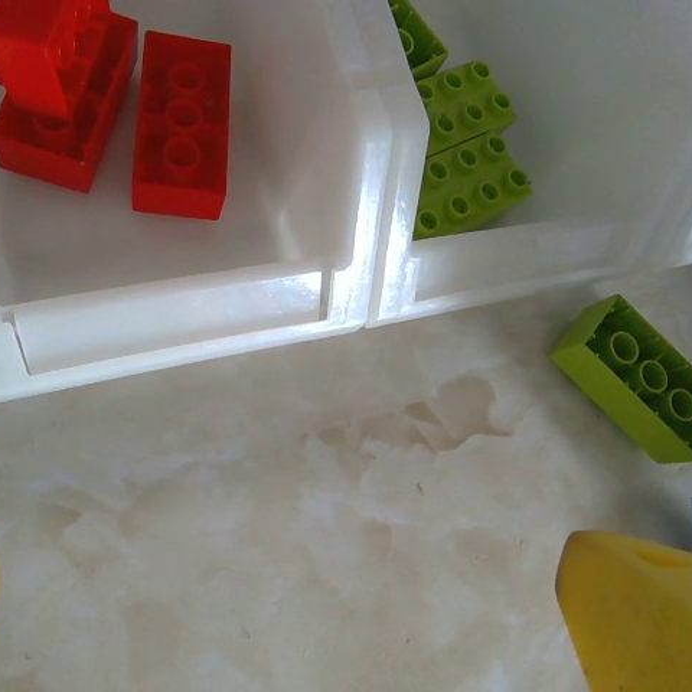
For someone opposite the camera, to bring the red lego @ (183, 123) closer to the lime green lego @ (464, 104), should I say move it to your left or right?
left
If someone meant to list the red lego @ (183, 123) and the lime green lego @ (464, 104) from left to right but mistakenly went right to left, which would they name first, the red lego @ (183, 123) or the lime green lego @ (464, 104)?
the lime green lego
